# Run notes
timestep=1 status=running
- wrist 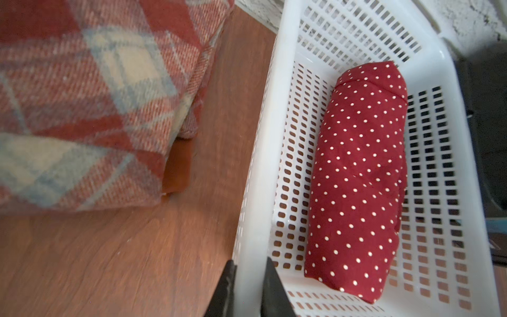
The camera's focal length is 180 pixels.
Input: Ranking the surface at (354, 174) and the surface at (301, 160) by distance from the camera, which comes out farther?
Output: surface at (301, 160)
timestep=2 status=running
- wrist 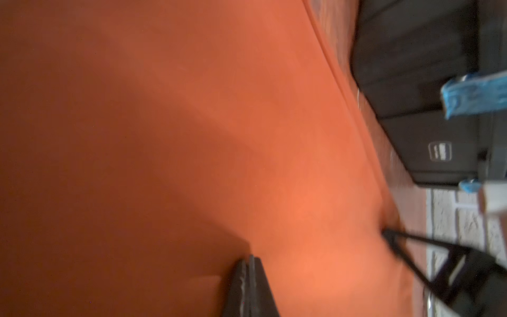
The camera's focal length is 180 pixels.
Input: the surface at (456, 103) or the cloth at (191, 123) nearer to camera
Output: cloth at (191, 123)
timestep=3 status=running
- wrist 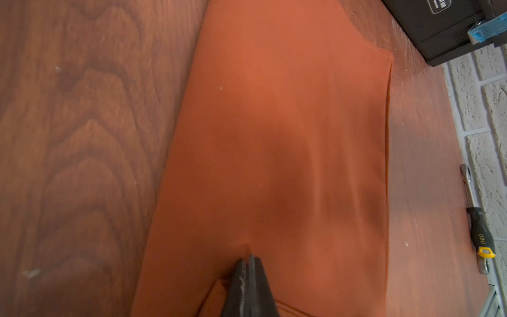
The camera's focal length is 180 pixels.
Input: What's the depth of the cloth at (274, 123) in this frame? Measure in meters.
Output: 0.116
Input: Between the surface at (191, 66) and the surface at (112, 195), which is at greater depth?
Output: surface at (191, 66)
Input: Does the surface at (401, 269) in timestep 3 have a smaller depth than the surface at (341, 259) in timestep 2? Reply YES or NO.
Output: NO
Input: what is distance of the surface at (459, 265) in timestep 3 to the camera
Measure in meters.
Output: 0.304
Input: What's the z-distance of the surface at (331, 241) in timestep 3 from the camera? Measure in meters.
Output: 0.131
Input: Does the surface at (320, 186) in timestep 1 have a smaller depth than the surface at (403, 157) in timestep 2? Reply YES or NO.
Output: YES
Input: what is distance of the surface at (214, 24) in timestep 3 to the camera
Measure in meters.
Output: 0.107
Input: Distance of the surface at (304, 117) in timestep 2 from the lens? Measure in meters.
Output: 0.129
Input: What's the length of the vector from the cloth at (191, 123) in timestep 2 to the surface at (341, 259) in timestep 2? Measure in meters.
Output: 0.162
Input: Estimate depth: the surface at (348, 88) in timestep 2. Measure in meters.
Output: 0.182
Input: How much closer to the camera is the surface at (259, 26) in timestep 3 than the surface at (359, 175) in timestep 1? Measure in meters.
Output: 0.071
